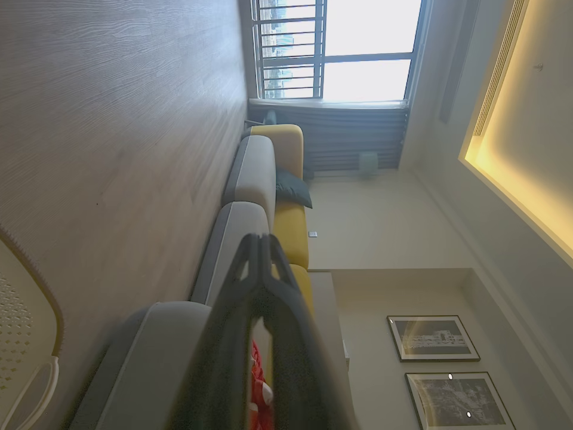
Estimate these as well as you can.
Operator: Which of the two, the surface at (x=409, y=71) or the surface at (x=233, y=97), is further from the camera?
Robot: surface at (x=409, y=71)
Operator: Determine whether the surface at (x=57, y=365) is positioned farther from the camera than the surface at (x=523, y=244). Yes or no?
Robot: No
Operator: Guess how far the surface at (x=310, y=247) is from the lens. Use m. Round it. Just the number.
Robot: 3.0
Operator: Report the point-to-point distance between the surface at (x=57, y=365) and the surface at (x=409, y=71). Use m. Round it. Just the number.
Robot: 4.7
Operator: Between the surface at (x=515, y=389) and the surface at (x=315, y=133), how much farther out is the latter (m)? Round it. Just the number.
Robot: 1.6
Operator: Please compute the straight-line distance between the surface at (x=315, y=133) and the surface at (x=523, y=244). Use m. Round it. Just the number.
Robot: 2.5
